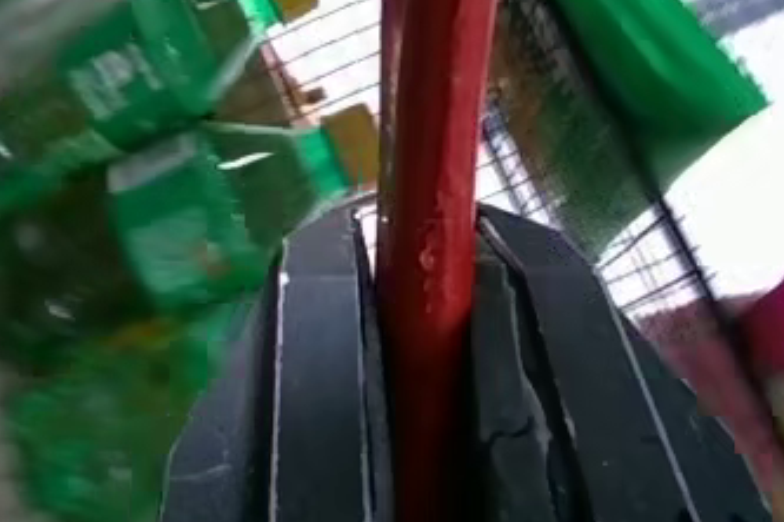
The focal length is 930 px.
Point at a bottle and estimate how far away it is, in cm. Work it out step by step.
Position in the image: (170, 229)
Opposite edges: (144, 152), (201, 304)
Size in the image = √((201 − 144)² + (304 − 152)²) = 162 px
Physical size ≈ 6.3 cm
Depth = focal length × physical size / size in the image = 930 × 6.3 / 162 = 36.2 cm
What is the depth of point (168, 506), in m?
0.06
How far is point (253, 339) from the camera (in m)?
0.07
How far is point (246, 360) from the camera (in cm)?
7.4
